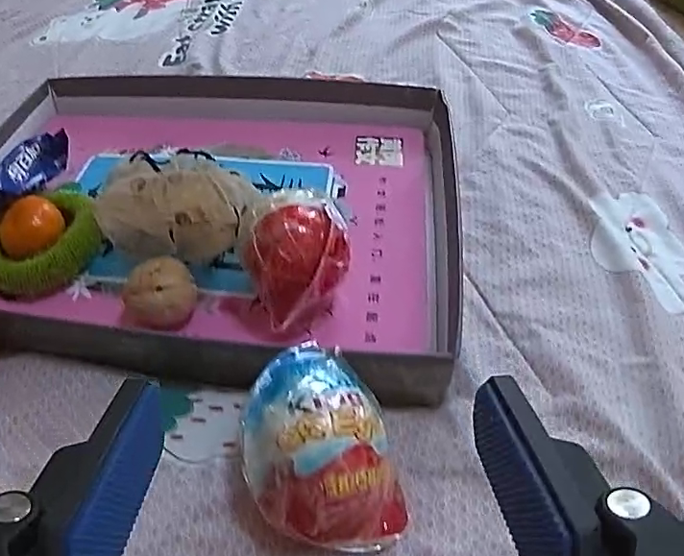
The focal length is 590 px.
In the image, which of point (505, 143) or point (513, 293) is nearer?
point (513, 293)

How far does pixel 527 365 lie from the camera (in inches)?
10.26

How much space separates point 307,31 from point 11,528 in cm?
50.6

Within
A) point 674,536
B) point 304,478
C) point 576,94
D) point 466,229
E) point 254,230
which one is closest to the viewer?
point 674,536

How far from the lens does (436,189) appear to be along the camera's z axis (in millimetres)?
339

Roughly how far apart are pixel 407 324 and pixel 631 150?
0.784ft

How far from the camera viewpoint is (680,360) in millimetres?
253

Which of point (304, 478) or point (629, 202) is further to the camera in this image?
point (629, 202)

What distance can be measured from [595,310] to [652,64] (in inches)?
12.95

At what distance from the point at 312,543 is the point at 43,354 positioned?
6.20 inches

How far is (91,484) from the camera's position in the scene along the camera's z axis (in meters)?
0.081

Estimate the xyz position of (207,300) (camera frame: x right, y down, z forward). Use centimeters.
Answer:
(-6.5, 1.1, 28.4)

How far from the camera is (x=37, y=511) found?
2.83 inches

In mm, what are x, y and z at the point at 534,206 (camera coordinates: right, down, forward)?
(116, -42, 341)

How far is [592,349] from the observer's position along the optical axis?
265mm

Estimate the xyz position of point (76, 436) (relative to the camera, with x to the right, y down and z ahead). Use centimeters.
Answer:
(-11.0, 6.8, 22.2)

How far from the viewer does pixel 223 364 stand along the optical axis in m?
0.241

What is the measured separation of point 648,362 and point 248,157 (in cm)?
26.4

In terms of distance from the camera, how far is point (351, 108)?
39.1cm

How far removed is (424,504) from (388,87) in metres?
0.272

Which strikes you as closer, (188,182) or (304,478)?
(304,478)

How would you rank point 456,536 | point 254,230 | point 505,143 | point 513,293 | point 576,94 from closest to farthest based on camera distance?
1. point 456,536
2. point 254,230
3. point 513,293
4. point 505,143
5. point 576,94

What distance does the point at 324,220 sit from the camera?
0.254 meters
